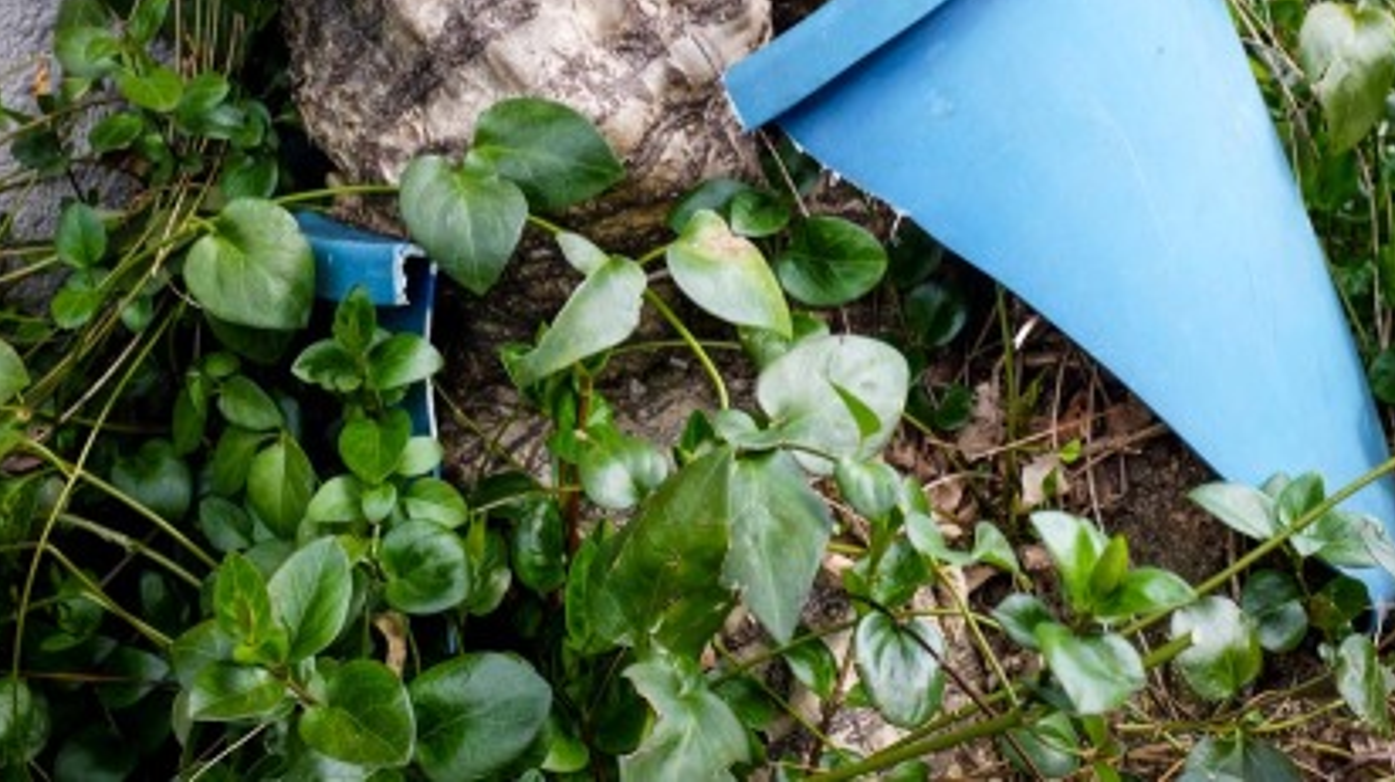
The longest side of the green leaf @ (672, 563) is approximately 6.1 cm.
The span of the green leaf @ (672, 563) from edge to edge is 3.8 cm.
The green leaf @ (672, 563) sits 75.6 cm from the camera.
